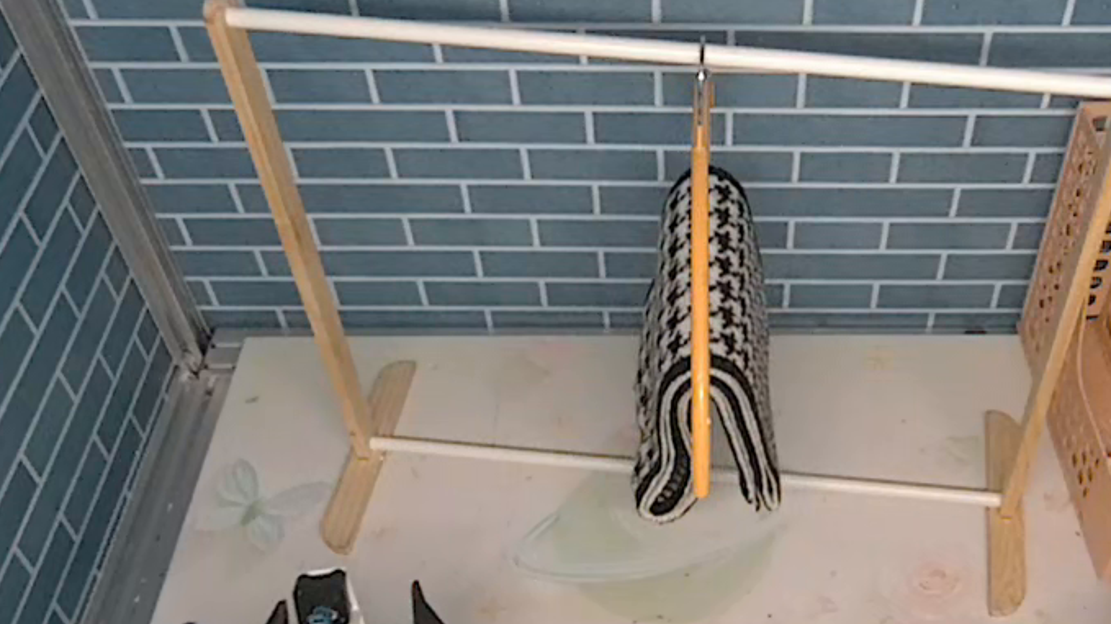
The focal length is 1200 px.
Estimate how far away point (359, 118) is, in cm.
106.5
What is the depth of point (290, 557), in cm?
107.3
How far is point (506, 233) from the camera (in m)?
1.18
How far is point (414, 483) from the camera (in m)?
1.12
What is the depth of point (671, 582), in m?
1.05
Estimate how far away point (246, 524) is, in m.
1.09
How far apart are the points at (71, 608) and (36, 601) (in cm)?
6.9
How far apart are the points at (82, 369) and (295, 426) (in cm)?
18.8
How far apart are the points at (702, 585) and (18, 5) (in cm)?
72.6
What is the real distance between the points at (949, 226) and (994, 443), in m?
0.21
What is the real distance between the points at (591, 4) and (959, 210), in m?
0.40
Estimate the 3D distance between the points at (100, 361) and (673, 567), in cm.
56.2
